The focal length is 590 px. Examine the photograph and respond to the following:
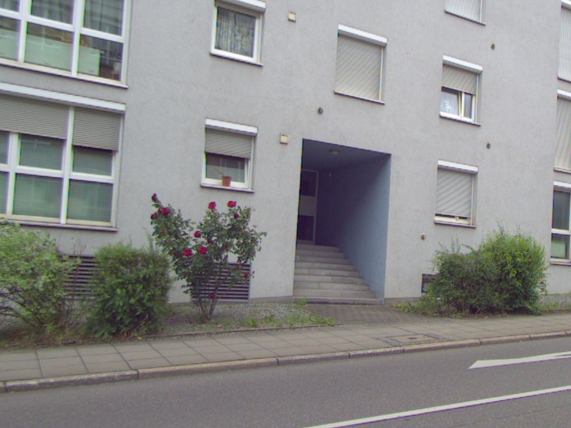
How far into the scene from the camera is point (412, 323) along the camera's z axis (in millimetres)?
10938

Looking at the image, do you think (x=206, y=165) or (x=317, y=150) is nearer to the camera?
(x=206, y=165)

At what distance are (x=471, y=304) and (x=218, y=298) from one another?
222 inches

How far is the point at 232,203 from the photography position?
1313 centimetres

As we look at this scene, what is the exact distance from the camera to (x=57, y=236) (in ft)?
38.5

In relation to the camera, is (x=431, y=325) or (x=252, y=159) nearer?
(x=431, y=325)

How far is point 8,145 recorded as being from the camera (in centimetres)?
1162

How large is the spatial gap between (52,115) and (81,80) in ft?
2.70

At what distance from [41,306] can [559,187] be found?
1489 cm

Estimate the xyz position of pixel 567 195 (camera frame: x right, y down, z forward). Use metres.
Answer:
(8.89, -0.57, 17.83)

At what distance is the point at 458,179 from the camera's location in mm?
15969

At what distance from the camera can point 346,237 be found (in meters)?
16.4

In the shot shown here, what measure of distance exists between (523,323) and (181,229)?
713cm

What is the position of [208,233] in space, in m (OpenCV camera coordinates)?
(-1.33, 0.33, 10.73)

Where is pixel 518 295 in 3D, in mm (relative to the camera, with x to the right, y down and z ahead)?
(5294, 1786, 12921)

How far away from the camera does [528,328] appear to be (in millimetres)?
10492

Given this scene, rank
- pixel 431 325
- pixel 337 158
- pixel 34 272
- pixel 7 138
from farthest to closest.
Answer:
1. pixel 337 158
2. pixel 7 138
3. pixel 431 325
4. pixel 34 272

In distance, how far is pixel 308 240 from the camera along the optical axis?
18.4m

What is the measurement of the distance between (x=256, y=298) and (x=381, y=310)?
2.73 meters

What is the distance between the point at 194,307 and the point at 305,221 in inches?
323

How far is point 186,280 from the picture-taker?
11226 mm

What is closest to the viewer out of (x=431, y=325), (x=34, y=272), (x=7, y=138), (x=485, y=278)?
(x=34, y=272)
